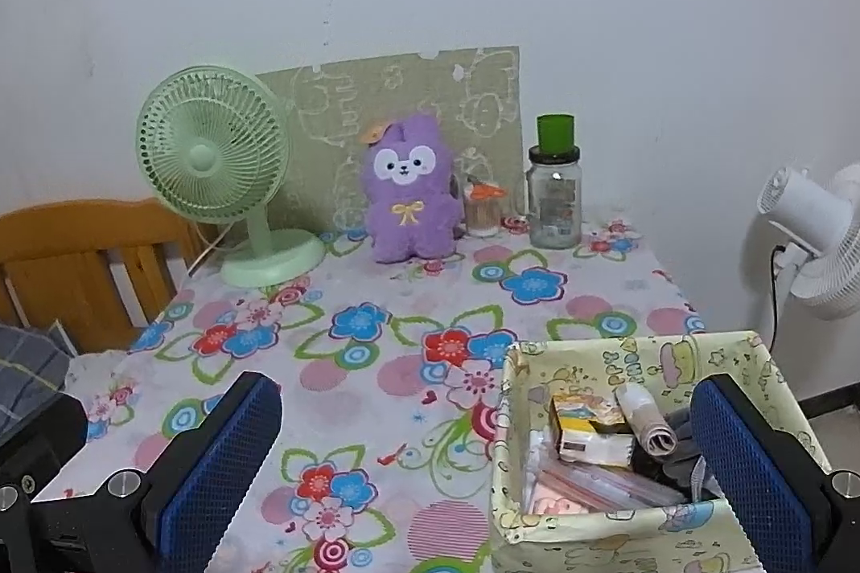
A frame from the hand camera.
Question: Is a finger opening of 5.2 cm too small for the purple plush near (414, 213)? Answer yes or no.
Answer: Yes.

Question: The pale yellow fabric basket near (633, 547) is the destination. Which way should the white floor fan near (848, 227) be pushed: left or right?
Answer: left

Question: In the wrist camera image, does the pale yellow fabric basket near (633, 547) need to be moved right or left to be at the purple plush near (414, 213)?
Answer: left

Question: Vertical direction only, in the image: which way is the purple plush near (414, 213) from the pale yellow fabric basket near (633, 547), up or down?
Answer: up

Question: In this photo, which way must the white floor fan near (848, 227) travel vertically to reach the pale yellow fabric basket near (633, 547): up or down?
Answer: down

Question: With the white floor fan near (848, 227) as the destination, does the pale yellow fabric basket near (633, 547) travel closer to the camera or farther from the camera?
Answer: farther

